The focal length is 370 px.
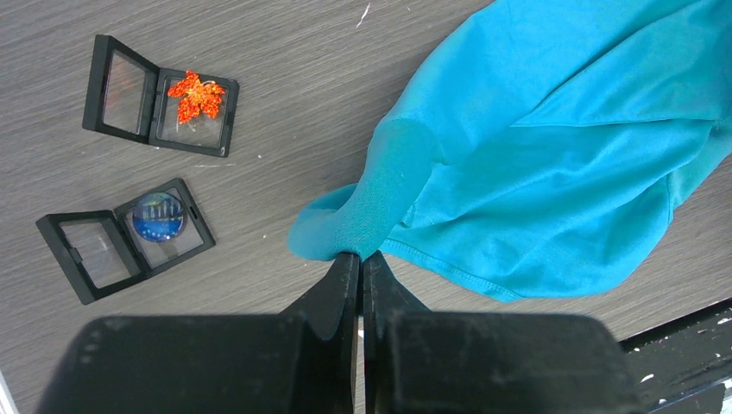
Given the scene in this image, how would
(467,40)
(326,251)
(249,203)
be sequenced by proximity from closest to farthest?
(326,251), (467,40), (249,203)

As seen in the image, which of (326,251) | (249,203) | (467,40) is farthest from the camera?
(249,203)

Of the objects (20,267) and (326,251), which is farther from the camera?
(20,267)

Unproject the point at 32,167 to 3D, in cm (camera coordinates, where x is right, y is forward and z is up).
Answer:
(-30.1, 33.2, 3.6)

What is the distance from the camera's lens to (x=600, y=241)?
1.097ft

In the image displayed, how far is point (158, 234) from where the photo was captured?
1.052 feet

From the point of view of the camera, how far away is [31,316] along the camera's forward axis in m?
0.336

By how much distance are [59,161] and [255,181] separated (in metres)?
0.177

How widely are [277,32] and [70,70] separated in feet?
0.620

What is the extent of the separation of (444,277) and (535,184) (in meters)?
0.116

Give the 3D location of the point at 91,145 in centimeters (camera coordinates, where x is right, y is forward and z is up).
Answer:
(-24.8, 33.3, 5.7)

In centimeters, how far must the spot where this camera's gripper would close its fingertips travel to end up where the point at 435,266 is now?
20.1

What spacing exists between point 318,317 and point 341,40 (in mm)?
315

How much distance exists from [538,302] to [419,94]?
9.03 inches

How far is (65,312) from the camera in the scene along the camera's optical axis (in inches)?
13.27

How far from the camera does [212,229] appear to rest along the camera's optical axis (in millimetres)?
339

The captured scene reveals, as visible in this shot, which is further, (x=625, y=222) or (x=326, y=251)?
(x=625, y=222)

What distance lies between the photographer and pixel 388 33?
0.339 m

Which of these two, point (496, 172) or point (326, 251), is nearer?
point (326, 251)

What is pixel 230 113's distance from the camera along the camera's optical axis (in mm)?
333

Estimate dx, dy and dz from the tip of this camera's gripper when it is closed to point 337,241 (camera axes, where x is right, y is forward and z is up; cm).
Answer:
(-0.7, -1.2, 0.6)

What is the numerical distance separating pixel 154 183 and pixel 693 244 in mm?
511

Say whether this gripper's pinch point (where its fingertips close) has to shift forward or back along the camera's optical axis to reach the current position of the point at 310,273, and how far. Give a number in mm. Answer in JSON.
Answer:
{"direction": "forward", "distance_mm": 194}

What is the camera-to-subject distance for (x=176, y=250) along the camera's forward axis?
0.335m

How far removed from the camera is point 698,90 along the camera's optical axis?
0.326 m

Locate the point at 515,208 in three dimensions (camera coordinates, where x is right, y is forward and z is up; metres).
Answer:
(0.134, 0.333, 0.000)

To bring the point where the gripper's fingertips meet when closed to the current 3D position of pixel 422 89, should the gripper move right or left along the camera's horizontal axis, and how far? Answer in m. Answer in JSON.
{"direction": "right", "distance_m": 0.044}
